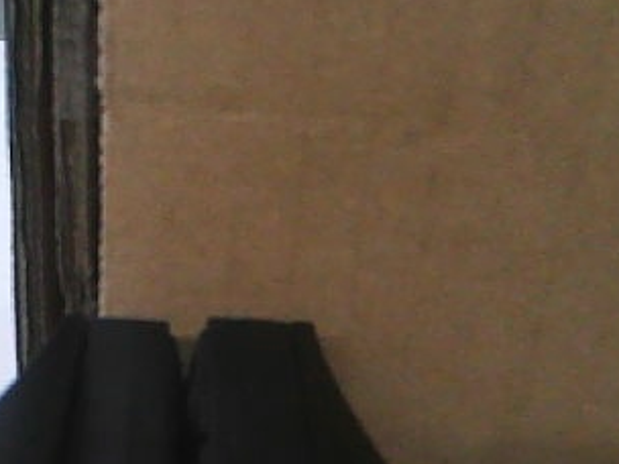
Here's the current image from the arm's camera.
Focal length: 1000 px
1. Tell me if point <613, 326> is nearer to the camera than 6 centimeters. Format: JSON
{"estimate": false}
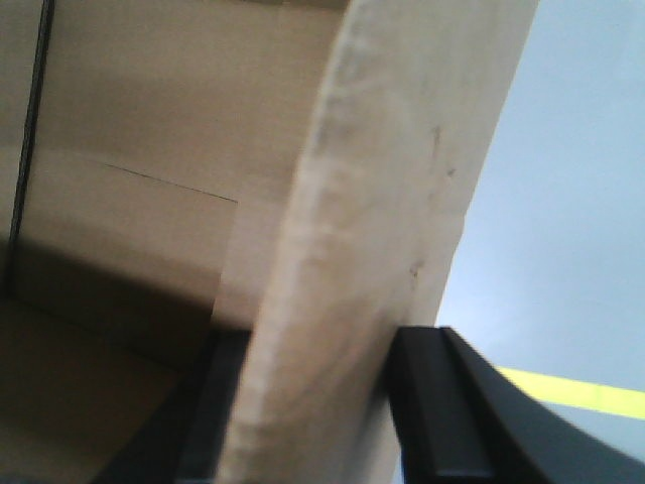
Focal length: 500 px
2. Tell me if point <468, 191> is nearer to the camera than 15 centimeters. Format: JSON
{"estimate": false}
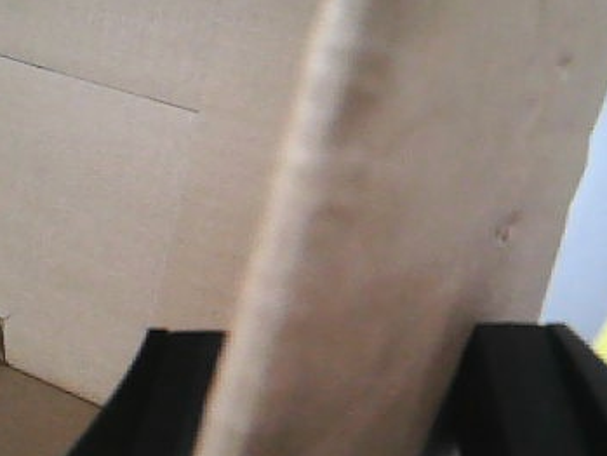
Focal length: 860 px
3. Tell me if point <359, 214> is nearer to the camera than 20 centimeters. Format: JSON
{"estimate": true}
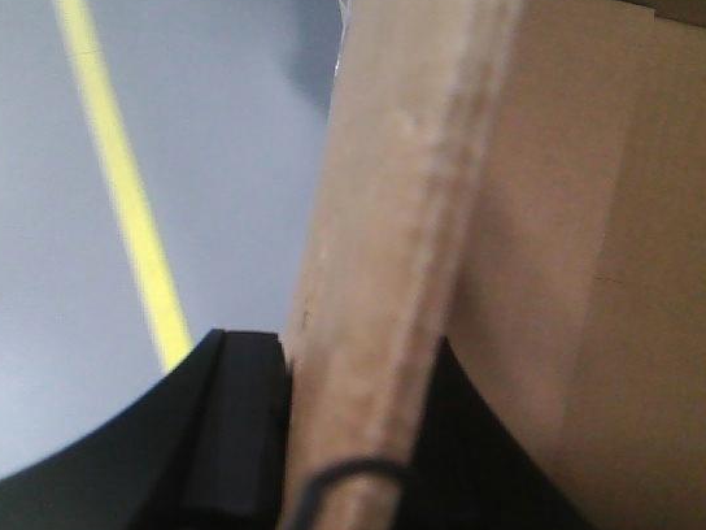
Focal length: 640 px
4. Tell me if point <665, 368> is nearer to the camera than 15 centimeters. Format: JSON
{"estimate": false}
